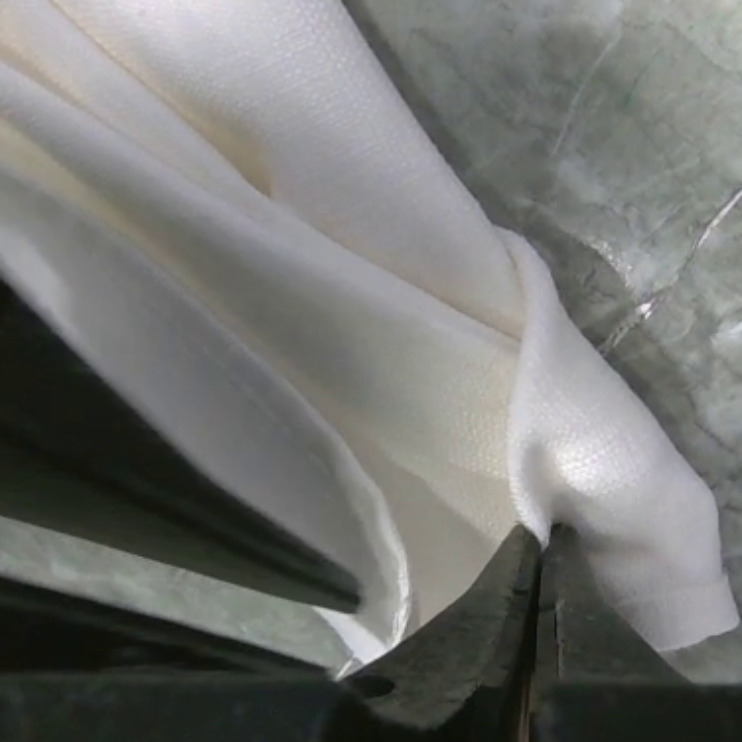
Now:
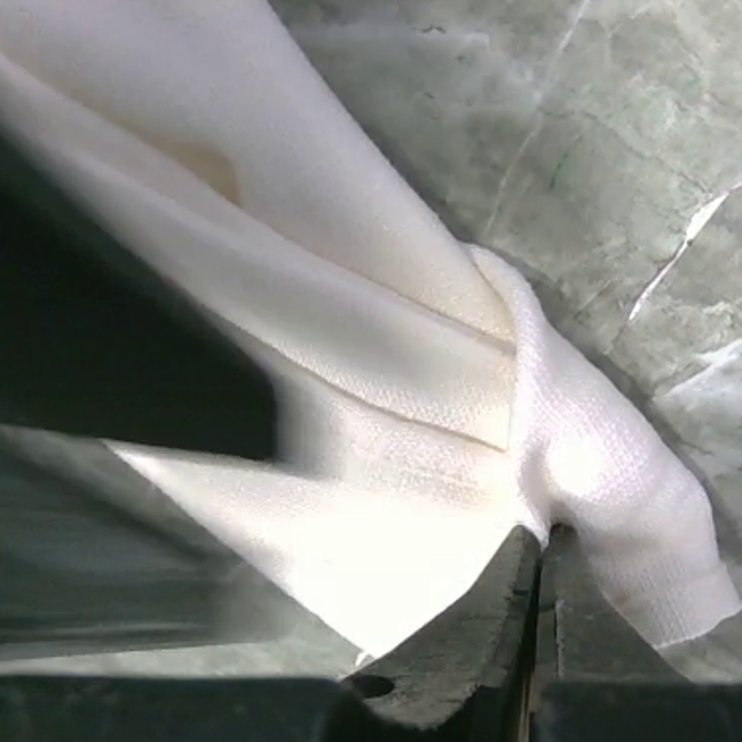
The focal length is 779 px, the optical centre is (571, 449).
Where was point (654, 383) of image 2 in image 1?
[719, 318]
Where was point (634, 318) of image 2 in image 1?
[703, 246]
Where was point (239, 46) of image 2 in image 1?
out of view
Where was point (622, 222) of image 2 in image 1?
[697, 142]
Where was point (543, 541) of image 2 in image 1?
moved
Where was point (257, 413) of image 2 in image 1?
moved
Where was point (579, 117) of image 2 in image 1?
[659, 29]
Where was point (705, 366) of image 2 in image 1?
out of view
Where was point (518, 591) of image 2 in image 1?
on the gripper
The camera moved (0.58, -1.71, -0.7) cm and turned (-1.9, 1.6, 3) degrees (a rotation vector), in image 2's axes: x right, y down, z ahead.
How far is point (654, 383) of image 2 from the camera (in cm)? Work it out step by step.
Match in image 1: (719, 318)
Lens distortion: small
Without the rotation = (719, 318) rotated by (1.9, -1.6, -3) degrees = (690, 285)
Shift in y = 285 − 383 = -98 px
Pixels from centre = 285 − 449 = -164 px
Depth = (focal length × move down − pixels from centre × move ahead) / shift = (779 × (-1.71) − (-164) × (-0.7)) / (-98) = (-1332.09 − 114.8) / (-98) = -1446.89 / (-98) = 14.8 cm
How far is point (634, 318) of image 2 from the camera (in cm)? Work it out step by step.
Match in image 1: (703, 246)
Lens distortion: small
Without the rotation = (703, 246) rotated by (1.9, -1.6, -3) degrees = (670, 213)
Shift in y = 213 − 318 = -105 px
Pixels from centre = 213 − 449 = -236 px
Depth = (focal length × move down − pixels from centre × move ahead) / shift = (779 × (-1.71) − (-236) × (-0.7)) / (-105) = (-1332.09 − 165.2) / (-105) = -1497.29 / (-105) = 14.3 cm
